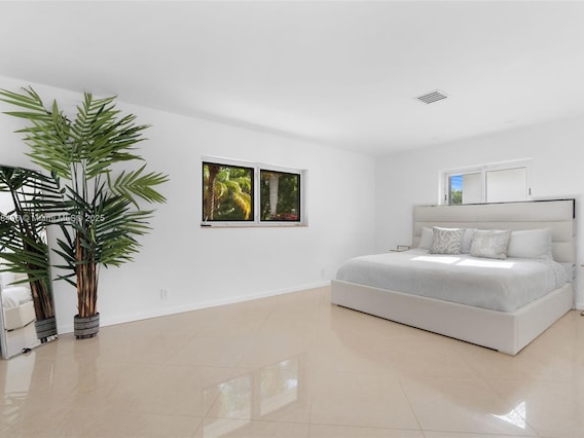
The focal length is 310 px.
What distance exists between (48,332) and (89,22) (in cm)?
257

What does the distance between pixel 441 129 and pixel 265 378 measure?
3.75 meters

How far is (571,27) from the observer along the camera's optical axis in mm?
1947

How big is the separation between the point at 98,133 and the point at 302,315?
2.71 m

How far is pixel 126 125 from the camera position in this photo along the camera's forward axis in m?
3.48

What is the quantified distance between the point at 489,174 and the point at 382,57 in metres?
3.24

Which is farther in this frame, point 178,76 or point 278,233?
point 278,233

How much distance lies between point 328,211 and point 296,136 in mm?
1360

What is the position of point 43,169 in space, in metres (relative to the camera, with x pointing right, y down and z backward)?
(-2.28, -0.46, -2.97)

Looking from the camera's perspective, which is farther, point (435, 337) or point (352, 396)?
point (435, 337)

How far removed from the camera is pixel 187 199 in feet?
12.4

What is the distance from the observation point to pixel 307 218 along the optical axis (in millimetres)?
4931

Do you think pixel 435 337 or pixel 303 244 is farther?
pixel 303 244

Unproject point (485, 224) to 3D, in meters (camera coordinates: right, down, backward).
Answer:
(2.78, 0.08, -4.39)

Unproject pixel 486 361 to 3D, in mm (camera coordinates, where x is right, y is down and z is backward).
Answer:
(1508, 1100, -2367)

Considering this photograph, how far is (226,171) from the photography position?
14.2 ft

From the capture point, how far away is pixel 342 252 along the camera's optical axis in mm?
5418

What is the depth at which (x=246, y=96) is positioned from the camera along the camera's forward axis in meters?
3.14

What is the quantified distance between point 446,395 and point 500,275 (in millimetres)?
1314

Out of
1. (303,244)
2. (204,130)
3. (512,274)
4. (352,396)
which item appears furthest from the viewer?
(303,244)

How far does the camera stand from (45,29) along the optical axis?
2118 millimetres

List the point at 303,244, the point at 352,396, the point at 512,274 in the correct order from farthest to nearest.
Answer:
the point at 303,244 > the point at 512,274 > the point at 352,396

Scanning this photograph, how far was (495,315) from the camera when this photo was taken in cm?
254
